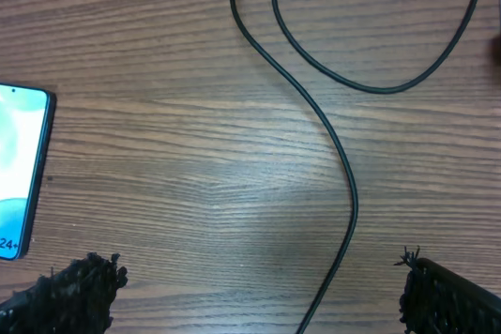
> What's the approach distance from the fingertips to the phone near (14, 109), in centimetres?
About 20.1 cm
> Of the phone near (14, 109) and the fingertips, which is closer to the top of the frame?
The phone near (14, 109)
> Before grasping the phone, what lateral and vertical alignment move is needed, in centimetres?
Left 23.2 cm, up 0.1 cm
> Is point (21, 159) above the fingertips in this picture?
Yes
